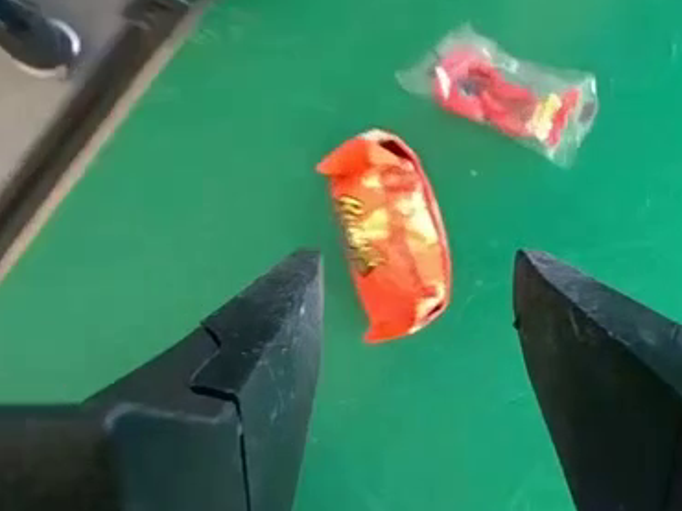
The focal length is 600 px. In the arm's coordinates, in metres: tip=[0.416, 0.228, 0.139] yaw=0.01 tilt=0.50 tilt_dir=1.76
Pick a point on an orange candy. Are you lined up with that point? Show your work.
Orange candy: pixel (389, 237)
Where the gripper would land: (432, 273)
Error right in the image ≈ -0.016 m
Error up in the image ≈ 0.014 m
Image right, in the arm's axes = (cos(yaw), sin(yaw)) = (cos(0.01), sin(0.01)) = (1.000, 0.010)
Image up, in the arm's axes = (-sin(yaw), cos(yaw)) = (-0.010, 1.000)
Move = error right × image right + error up × image up = -0.016 × (1.000, 0.010) + 0.014 × (-0.010, 1.000) = (-0.016, 0.014) m
Goal = tip + move = (0.416, 0.228) + (-0.016, 0.014) = (0.400, 0.242) m
Length of the move = √((-0.016)² + 0.014²) = 0.021 m
Lined up (within 0.02 m)? 0.021 ≥ 0.02, so no
